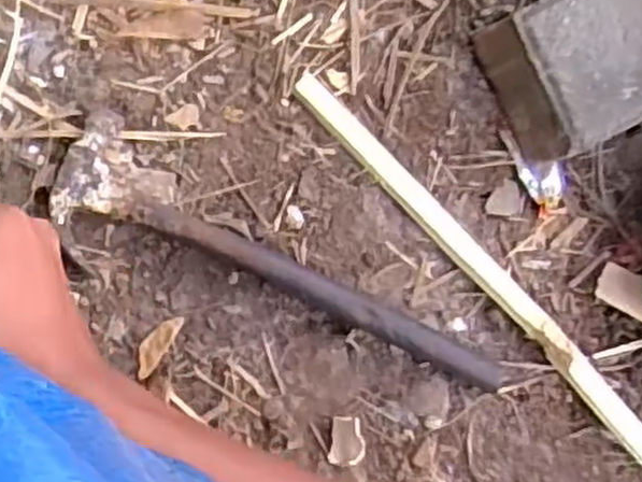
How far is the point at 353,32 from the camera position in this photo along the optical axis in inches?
21.80

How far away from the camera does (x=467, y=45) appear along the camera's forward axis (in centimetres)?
58.1

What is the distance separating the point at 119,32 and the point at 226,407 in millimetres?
247

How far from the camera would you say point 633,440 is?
0.582 m

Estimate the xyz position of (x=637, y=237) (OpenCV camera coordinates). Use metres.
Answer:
(0.217, -0.002, 0.602)

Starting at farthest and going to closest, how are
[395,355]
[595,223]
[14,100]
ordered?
1. [595,223]
2. [395,355]
3. [14,100]

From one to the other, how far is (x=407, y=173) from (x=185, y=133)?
0.484ft

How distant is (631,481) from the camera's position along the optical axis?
580 mm

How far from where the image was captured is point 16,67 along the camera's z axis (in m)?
0.495

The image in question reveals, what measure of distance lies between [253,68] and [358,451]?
25.4 centimetres

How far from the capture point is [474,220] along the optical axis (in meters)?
0.576

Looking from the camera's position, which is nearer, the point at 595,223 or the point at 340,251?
the point at 340,251

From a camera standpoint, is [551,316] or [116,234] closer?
[116,234]

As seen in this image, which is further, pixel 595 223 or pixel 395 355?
pixel 595 223

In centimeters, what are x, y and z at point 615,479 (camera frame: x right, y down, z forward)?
(19.7, 16.1, 57.7)

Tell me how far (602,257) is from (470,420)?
0.147 meters

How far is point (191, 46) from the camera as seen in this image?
1.735ft

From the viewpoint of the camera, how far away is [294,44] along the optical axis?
1.792ft

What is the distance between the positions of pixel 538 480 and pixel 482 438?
1.83 inches

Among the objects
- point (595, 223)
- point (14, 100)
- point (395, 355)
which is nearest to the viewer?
point (14, 100)

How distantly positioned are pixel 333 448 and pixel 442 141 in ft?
0.711

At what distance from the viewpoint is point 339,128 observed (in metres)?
0.547

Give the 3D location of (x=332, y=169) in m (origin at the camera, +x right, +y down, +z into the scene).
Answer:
(0.007, -0.047, 0.547)
